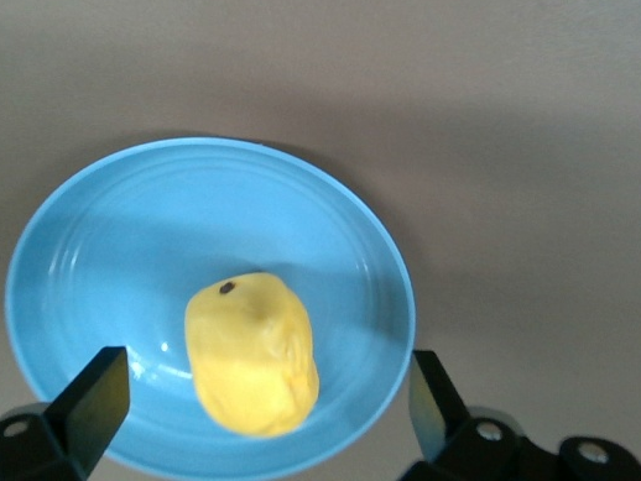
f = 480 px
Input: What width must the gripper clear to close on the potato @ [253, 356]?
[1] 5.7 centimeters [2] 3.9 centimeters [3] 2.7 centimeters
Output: 1
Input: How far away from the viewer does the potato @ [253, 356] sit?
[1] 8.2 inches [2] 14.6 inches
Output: 1
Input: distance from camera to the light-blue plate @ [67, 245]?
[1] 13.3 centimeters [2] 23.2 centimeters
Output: 2
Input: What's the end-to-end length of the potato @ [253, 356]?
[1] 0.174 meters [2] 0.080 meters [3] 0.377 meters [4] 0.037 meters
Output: 2
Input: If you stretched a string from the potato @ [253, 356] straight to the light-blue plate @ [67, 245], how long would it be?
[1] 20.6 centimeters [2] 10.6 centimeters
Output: 2
